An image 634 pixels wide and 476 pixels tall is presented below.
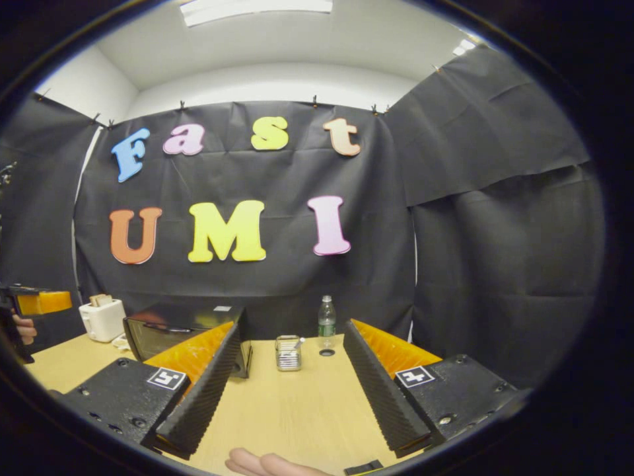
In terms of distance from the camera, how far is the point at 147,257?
0.741 meters

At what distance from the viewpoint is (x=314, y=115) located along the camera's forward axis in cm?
107.6

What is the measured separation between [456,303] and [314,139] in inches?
44.17

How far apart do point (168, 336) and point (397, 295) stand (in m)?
0.951

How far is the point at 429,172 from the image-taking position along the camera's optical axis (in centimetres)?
87.4

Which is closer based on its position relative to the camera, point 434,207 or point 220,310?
point 220,310

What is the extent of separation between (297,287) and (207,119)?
1136mm

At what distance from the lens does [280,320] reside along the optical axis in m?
0.845

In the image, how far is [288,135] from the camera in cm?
101.1

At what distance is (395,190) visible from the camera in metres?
1.054

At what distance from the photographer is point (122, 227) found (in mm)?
719

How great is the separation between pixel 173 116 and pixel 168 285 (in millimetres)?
1105

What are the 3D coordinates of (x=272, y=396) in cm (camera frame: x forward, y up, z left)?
(37.4, -44.1, 9.2)

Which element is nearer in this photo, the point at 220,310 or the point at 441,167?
the point at 220,310

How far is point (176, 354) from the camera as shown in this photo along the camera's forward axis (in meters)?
0.079

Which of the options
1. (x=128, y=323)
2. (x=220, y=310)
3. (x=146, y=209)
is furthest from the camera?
(x=146, y=209)

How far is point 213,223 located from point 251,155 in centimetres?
42.9

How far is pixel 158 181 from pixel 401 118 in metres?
1.415

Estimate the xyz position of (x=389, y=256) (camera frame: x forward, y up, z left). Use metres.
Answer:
(0.979, -0.100, -0.354)

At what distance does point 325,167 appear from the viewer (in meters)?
1.012

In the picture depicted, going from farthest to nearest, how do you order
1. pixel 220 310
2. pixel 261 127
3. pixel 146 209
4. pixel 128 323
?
pixel 261 127
pixel 146 209
pixel 220 310
pixel 128 323

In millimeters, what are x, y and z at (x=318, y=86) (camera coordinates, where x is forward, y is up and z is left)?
(1235, 1316, -66)

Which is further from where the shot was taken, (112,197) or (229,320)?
(112,197)
